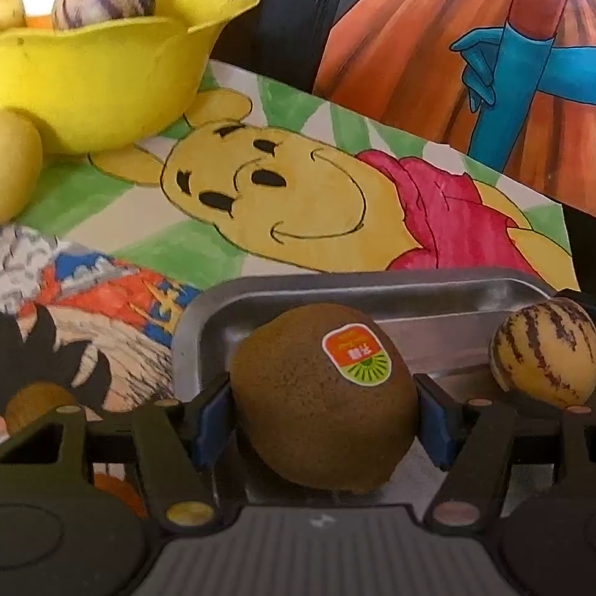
**Versus the brown kiwi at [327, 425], is the metal tray at [443, 318] further right or further left in the image?**
right

**Given a maximum jaw aperture of 30 millimetres, is the brown kiwi too wide to be grasped between the jaws? Yes or no?**
yes

**The metal tray at [443, 318] is the target. Does the brown kiwi need to go farther from the camera or closer to it to reach it? Answer with one word.**
farther

**When the brown kiwi is moved to the metal tray at [443, 318], is the motion up or down in the image?**
up

